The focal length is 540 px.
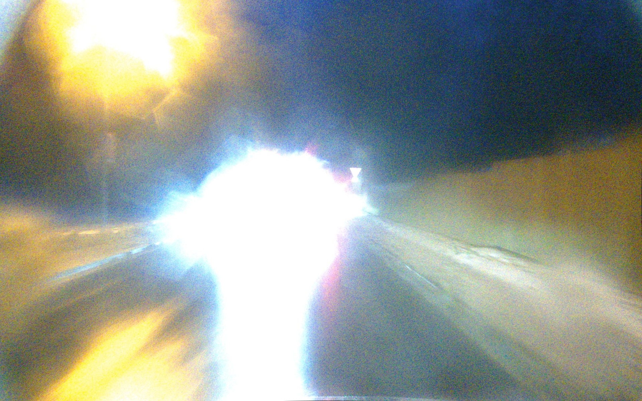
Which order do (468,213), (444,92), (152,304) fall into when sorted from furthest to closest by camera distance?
(444,92)
(468,213)
(152,304)

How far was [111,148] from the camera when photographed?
50.1 ft

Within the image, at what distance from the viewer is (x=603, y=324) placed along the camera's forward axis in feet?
20.3

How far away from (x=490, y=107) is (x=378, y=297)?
36.6 meters

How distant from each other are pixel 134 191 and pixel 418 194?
38490mm

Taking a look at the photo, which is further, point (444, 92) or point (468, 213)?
point (444, 92)

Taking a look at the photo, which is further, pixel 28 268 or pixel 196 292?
pixel 28 268

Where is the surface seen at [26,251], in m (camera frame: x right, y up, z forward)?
(-6.16, -1.06, 11.10)

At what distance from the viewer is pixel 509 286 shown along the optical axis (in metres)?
8.75

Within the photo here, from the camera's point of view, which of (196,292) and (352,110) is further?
(352,110)

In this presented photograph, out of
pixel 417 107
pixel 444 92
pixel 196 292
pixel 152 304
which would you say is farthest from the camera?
pixel 417 107

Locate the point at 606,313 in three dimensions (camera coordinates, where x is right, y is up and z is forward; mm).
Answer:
(3409, -1351, 6568)

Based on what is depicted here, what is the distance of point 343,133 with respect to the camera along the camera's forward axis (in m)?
40.1

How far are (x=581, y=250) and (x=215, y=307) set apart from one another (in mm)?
6240

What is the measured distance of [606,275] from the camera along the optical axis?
8.47 m

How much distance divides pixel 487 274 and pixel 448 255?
3216 millimetres

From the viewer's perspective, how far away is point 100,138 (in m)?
15.3

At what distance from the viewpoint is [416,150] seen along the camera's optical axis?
4958cm

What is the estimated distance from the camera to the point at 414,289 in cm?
909

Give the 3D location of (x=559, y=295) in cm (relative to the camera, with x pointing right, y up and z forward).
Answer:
(339, -136, 785)

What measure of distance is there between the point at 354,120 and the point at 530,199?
2912 centimetres

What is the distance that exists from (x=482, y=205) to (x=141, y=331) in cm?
1088

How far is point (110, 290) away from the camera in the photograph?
344 inches
